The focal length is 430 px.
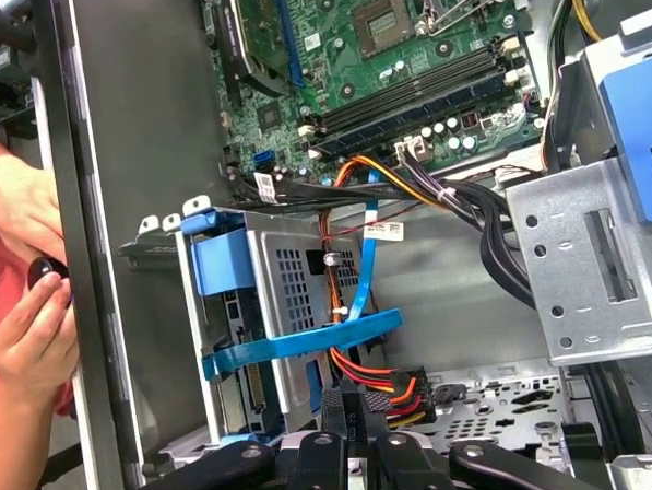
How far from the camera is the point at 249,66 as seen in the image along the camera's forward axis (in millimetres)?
297

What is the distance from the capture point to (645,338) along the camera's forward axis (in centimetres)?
13.0

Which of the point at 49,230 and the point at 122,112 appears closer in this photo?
the point at 122,112

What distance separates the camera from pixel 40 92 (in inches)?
21.82

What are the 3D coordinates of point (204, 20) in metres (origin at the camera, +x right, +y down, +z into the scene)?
(-0.114, -0.211, 0.404)

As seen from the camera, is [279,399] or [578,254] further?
[279,399]

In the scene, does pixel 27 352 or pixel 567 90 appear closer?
pixel 567 90

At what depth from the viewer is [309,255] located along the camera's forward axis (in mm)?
263

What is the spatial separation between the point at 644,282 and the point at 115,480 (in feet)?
0.801

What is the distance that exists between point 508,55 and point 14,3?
0.591 meters

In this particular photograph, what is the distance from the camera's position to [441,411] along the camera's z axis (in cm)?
25.9

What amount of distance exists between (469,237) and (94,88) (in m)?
0.261

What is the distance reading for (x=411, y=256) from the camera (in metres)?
0.331

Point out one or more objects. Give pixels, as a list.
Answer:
- power plug (403,391)
- blue data cable (307,343)

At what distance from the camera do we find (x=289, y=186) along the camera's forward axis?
279 millimetres

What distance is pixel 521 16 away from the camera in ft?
0.948

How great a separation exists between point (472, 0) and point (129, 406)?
32.8 centimetres

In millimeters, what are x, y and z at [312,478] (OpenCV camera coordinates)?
(-3, 49, 90)
